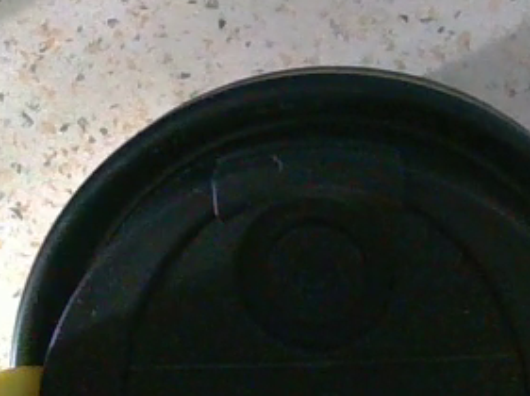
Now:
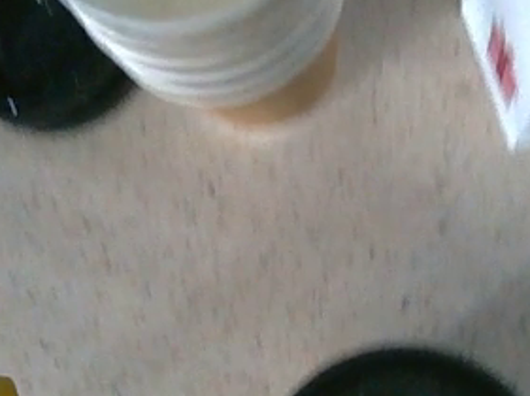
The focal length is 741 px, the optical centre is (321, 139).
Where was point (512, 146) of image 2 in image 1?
out of view
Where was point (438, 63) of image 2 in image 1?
out of view
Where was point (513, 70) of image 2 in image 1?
out of view
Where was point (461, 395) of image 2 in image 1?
moved
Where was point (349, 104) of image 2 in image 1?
out of view
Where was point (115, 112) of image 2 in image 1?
out of view
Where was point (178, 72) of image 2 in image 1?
out of view
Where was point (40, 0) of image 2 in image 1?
out of view
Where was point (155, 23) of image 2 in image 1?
out of view
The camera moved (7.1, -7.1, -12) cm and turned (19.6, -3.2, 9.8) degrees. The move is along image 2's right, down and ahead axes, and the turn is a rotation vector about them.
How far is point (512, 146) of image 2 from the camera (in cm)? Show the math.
Match in image 1: out of view, so can't triangulate
Estimated depth: about 31.7 cm
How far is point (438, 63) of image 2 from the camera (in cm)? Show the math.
Match in image 1: out of view, so can't triangulate
Estimated depth: about 33.4 cm
